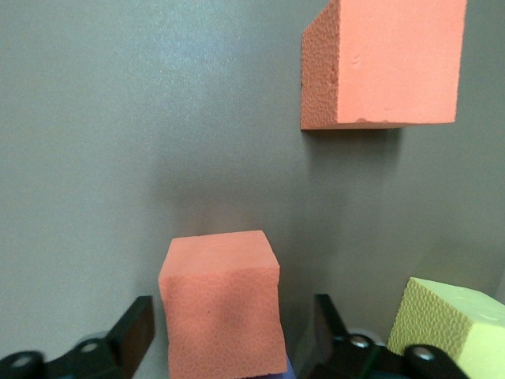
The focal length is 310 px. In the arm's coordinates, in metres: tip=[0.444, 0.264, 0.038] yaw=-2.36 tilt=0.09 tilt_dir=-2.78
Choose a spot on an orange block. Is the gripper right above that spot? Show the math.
Orange block: pixel (223, 306)
Where the gripper would land: (234, 301)
Gap right in the picture ≈ -0.006 m
Gap up in the picture ≈ 0.010 m
Picture right, in the arm's axes = (cos(yaw), sin(yaw)) = (cos(-2.36), sin(-2.36)) = (-0.710, -0.704)
Picture up, in the arm's axes = (-sin(yaw), cos(yaw)) = (0.704, -0.710)
Move = gap right × picture right + gap up × picture up = -0.006 × (-0.710, -0.704) + 0.010 × (0.704, -0.710) = (0.011, -0.003) m
Target = tip + move = (0.444, 0.264) + (0.011, -0.003) = (0.455, 0.261) m
Length of the move = √(0.011² + (-0.003)²) = 0.011 m
Lined up (within 0.02 m)? 0.011 < 0.02, so yes
